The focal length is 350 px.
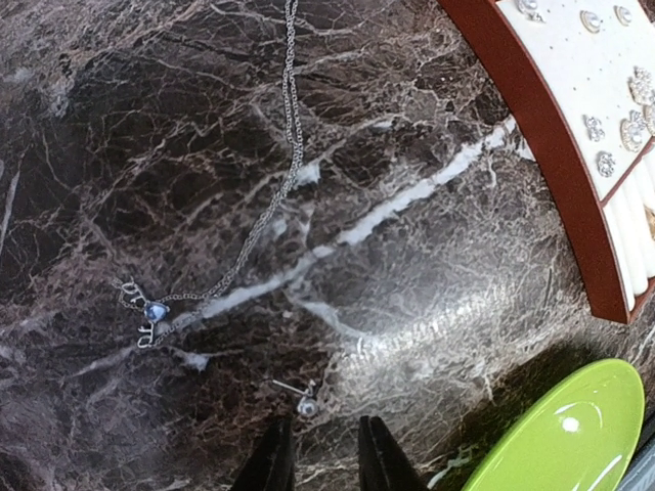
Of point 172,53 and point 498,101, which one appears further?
point 498,101

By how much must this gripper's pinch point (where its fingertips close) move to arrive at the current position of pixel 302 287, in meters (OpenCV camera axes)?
(-0.008, -0.041, 0.020)

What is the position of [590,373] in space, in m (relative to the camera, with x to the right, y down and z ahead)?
(0.122, 0.057, 0.118)

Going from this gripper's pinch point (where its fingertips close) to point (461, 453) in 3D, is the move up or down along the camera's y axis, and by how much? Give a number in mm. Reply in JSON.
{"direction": "down", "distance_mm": 37}

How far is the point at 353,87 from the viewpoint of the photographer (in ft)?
0.369

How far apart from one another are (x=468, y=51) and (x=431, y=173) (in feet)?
0.190

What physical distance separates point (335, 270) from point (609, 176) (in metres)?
0.120

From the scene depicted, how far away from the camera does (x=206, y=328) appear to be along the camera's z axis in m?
0.108

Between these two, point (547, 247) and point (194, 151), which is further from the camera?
point (547, 247)

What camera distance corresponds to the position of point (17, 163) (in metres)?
0.093

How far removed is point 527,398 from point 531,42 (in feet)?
0.496

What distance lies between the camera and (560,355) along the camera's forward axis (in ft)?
0.441

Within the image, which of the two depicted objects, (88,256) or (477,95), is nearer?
(88,256)

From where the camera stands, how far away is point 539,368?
0.132m

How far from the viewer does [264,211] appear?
10.9 centimetres

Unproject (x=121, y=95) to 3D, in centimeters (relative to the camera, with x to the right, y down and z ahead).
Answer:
(-6.7, -5.1, 9.9)

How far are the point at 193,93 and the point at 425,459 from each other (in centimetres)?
16.5

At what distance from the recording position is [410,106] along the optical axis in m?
0.116

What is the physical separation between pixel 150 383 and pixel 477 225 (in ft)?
0.427

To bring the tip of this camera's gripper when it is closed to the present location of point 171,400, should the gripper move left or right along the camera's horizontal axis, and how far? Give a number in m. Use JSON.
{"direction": "left", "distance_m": 0.053}

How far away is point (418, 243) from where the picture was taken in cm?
11.9

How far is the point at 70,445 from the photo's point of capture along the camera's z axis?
0.325 feet

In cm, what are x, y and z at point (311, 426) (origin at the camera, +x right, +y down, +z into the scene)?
(-0.3, 6.4, 11.5)

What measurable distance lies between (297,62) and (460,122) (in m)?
0.064

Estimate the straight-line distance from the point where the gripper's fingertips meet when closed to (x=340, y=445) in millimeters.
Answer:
32
